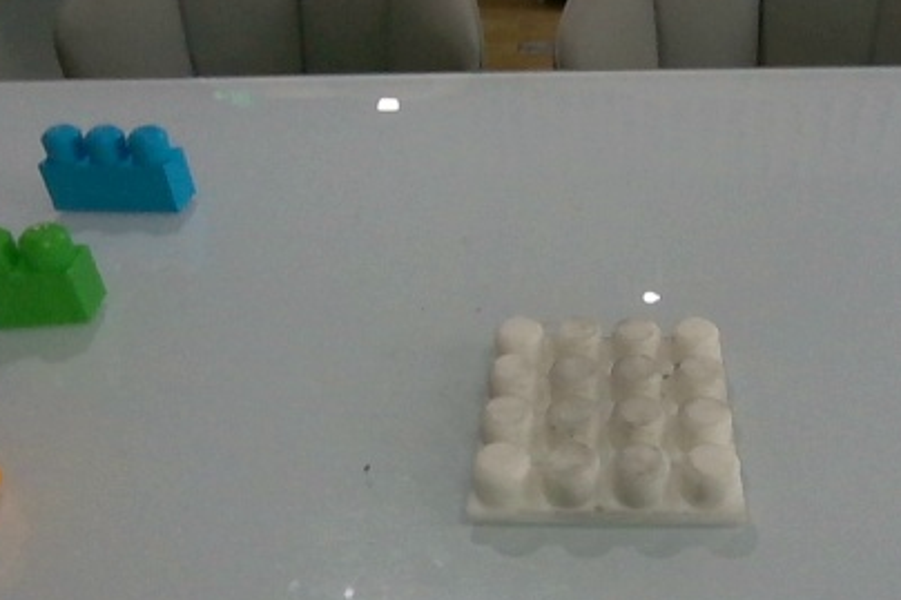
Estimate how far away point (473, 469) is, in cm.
41.6
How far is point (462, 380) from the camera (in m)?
0.492
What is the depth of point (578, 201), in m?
0.651
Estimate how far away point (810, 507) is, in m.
0.409
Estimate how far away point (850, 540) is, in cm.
39.1
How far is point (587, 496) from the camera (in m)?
0.398
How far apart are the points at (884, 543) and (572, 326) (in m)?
0.190
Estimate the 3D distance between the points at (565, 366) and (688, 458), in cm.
8.6
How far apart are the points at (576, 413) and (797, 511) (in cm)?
11.3
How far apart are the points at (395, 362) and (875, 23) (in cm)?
72.7
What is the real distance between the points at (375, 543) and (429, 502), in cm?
3.5
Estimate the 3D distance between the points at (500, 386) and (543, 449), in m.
0.052
